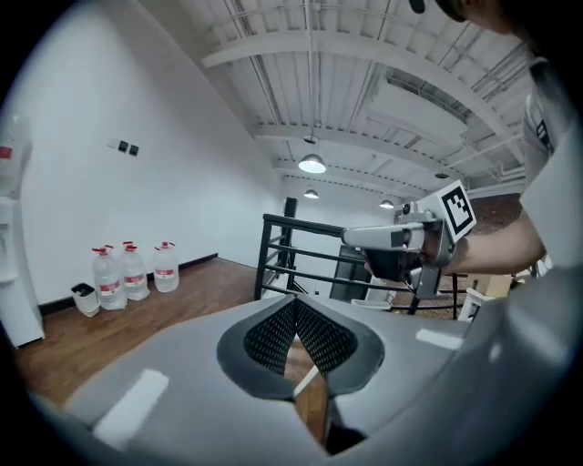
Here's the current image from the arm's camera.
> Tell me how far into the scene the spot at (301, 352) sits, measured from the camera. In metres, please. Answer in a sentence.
The depth of the spot at (301, 352) is 0.84 m.
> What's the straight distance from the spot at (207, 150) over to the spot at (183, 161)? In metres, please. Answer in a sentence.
Measured in 3D, the distance from the spot at (207, 150) to the spot at (183, 161) is 0.47 m.
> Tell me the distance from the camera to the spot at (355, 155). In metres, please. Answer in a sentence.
The image puts the spot at (355, 155) at a depth of 3.33 m.
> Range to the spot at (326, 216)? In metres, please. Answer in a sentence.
In camera coordinates, the spot at (326, 216) has a depth of 6.18 m.
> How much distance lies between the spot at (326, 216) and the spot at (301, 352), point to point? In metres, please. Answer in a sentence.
Measured point to point, the spot at (326, 216) and the spot at (301, 352) are 5.74 m apart.
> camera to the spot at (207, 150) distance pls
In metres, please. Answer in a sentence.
Seen from the camera, the spot at (207, 150) lies at a depth of 1.71 m.
